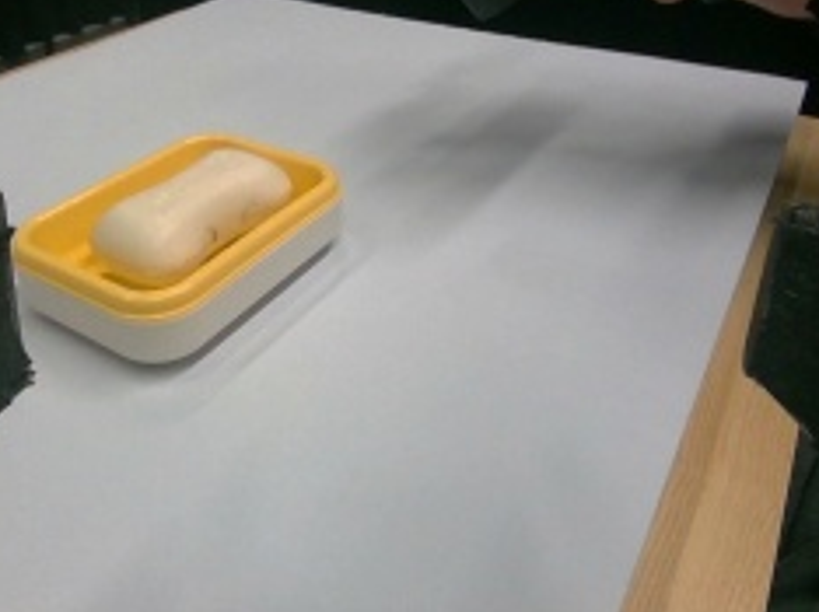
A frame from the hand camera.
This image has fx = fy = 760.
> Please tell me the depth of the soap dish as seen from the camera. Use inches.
Depth: 10.5 inches.
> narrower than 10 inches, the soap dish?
yes
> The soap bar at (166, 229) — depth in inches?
The depth is 11.8 inches.
